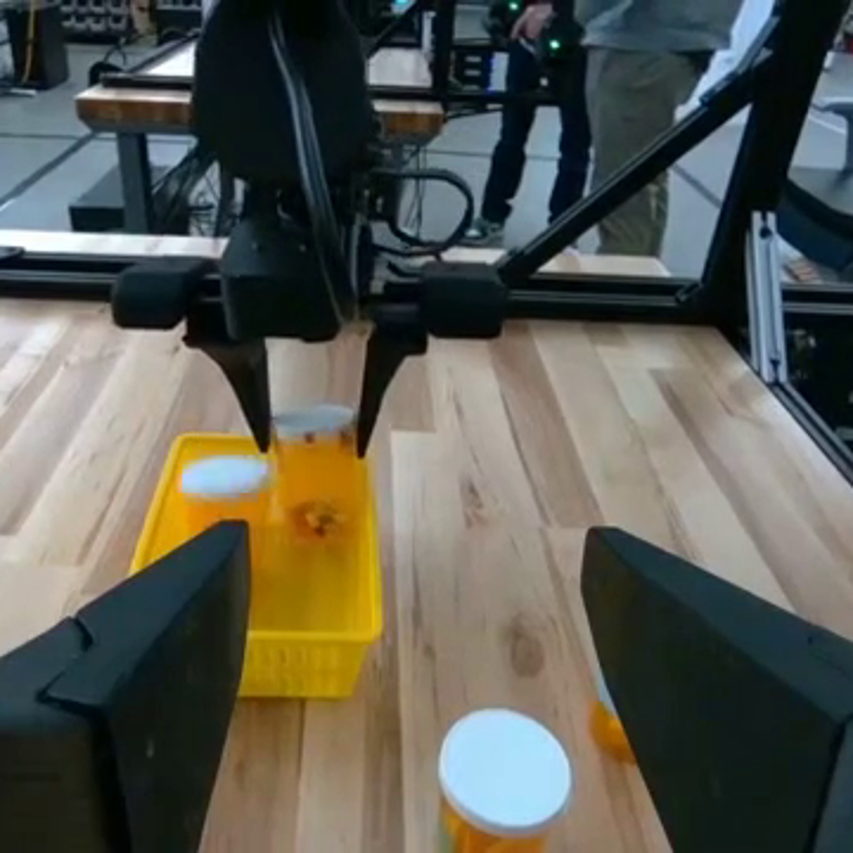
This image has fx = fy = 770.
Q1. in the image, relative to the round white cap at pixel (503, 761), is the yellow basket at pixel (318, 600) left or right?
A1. Left.

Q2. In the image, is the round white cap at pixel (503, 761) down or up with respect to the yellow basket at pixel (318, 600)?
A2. Down.

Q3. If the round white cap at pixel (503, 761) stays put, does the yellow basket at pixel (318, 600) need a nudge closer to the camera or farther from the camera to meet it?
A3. Closer.

